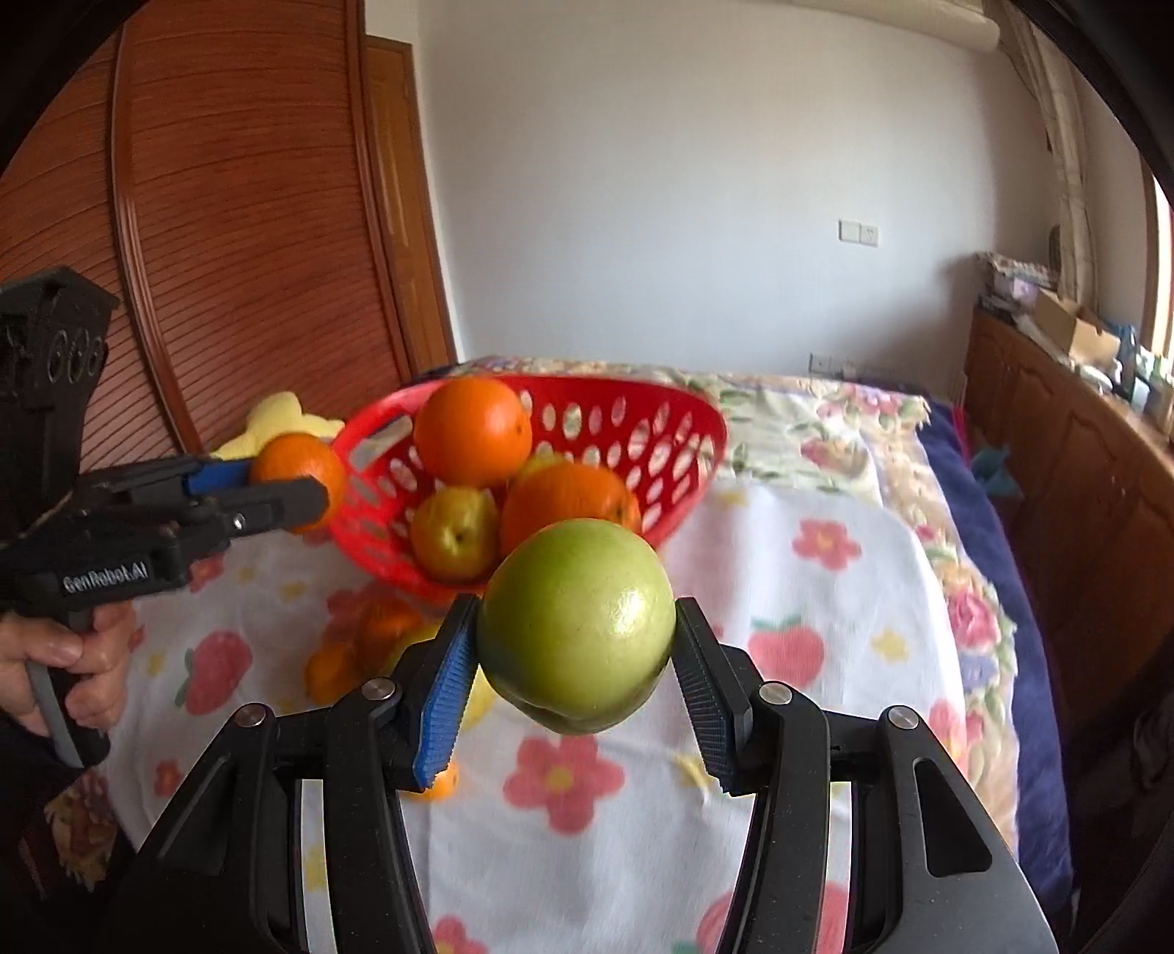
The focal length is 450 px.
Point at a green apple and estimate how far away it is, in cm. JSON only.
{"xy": [577, 621], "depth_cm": 9.2}
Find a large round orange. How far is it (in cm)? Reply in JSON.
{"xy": [470, 432], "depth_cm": 27.4}
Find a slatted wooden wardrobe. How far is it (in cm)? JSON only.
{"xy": [234, 256], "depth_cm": 66.0}
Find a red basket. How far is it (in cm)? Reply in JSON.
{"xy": [658, 435], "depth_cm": 31.1}
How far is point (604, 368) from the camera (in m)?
1.315
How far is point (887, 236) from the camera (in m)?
1.277
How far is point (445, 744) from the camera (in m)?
0.079
